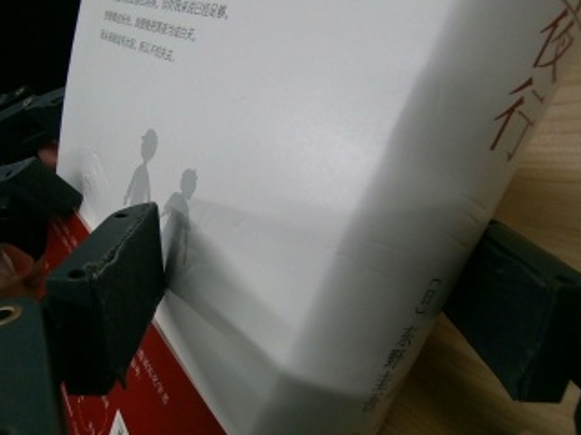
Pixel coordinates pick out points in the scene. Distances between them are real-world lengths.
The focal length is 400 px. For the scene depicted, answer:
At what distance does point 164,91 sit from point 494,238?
83 mm

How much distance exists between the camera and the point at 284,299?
0.072 meters

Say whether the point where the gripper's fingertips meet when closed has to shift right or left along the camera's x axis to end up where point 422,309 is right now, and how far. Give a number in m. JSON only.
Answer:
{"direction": "right", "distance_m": 0.022}

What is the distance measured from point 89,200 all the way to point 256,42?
0.320 ft

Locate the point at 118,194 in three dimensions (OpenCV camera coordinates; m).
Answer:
(-0.052, -0.007, 0.116)

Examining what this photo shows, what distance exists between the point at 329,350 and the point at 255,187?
3.3cm

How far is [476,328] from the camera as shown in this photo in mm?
80

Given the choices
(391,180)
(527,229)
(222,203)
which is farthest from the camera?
(527,229)

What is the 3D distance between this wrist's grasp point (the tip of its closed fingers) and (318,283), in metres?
0.045

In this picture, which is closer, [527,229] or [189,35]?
[189,35]

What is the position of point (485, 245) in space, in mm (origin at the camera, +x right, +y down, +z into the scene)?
(37, 5, 78)

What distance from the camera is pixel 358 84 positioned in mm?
65

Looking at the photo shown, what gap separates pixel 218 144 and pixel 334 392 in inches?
2.16

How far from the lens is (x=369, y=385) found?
0.240ft

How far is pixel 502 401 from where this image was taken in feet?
0.364

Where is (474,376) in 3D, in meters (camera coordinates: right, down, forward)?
(0.053, 0.046, 0.118)

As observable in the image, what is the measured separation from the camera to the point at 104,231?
0.078m

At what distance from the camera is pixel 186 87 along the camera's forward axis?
0.093m

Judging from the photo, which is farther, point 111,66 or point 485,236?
point 111,66

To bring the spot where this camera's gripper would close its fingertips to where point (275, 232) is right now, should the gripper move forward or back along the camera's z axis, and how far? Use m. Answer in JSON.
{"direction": "back", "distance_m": 0.038}

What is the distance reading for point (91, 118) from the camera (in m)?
0.142

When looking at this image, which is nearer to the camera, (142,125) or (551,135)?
(142,125)

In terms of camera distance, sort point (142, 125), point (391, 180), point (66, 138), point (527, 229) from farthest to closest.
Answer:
point (66, 138), point (527, 229), point (142, 125), point (391, 180)

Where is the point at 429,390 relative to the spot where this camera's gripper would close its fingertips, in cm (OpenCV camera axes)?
(4.1, 4.5, 1.0)

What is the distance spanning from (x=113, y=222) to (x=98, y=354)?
0.094 feet

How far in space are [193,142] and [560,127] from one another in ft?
0.422

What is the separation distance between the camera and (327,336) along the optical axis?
0.225ft
